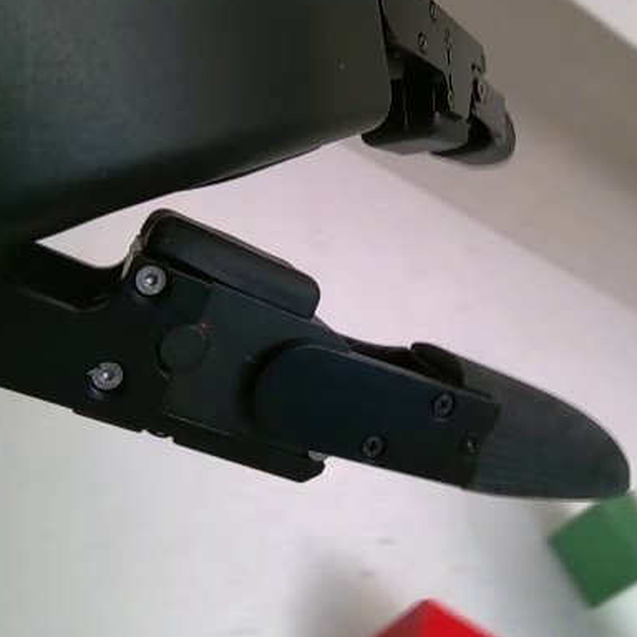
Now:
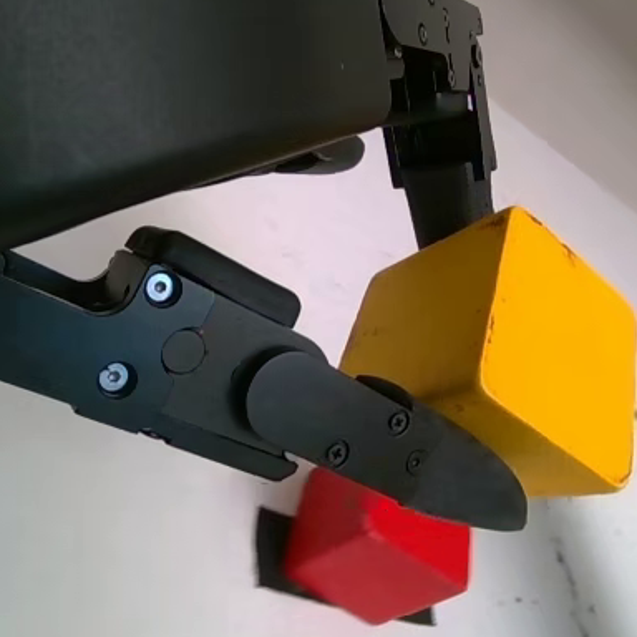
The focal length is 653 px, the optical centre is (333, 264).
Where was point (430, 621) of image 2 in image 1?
out of view
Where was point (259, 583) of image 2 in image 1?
out of view
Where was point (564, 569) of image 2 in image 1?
out of view
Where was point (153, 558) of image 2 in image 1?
out of view
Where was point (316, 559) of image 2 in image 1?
out of view
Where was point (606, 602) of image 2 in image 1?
out of view
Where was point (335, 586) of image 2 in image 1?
out of view
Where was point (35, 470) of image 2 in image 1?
out of view
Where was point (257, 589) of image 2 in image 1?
out of view
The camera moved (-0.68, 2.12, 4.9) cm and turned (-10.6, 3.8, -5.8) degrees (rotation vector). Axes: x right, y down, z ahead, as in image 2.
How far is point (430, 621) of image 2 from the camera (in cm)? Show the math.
Same point in image 1: out of view, so can't triangulate
Depth ≈ 25.1 cm
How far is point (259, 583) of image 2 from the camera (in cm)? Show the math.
Same point in image 1: out of view, so can't triangulate
Depth ≈ 21.1 cm
